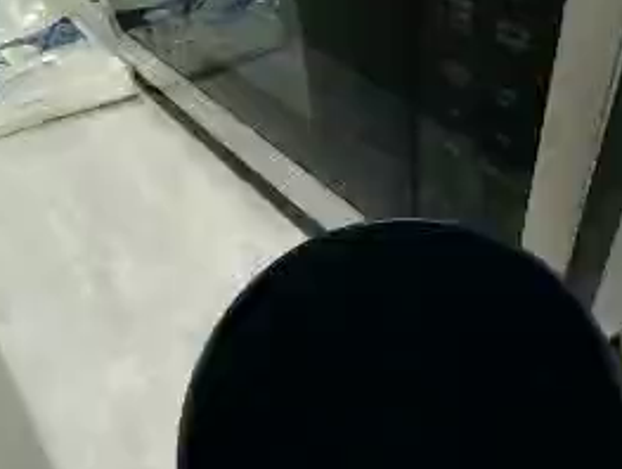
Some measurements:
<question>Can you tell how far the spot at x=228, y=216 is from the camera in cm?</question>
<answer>45 cm</answer>
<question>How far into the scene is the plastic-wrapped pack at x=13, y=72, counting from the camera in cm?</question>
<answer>59 cm</answer>
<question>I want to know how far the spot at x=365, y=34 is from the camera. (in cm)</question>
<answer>25 cm</answer>
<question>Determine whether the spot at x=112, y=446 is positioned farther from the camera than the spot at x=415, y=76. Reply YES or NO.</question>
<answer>YES</answer>
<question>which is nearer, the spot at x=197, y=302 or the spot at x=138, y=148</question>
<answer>the spot at x=197, y=302</answer>
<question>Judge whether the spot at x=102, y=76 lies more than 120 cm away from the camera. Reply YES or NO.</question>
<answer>NO</answer>
